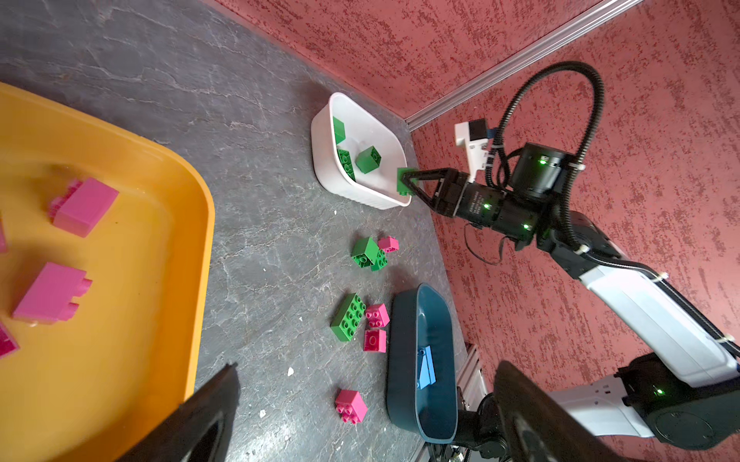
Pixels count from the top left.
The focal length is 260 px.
[request] how much to move the arm left or right and up or down so it lines up with the small pink brick seen at (78, 210)
[reply] Left 8.0 in, then up 0.6 in.
[request] What's the lateral misalignment of the green brick seen at (350, 313) relative to the jaws?
[reply] Left 0.8 in.
[request] How much distance separates the camera from the small pink brick seen at (78, 210)?
[reply] 7.3 in.
[request] Along the approach axis only, how far from the fingertips to the green brick seen at (350, 313)?
[reply] 9.5 in.
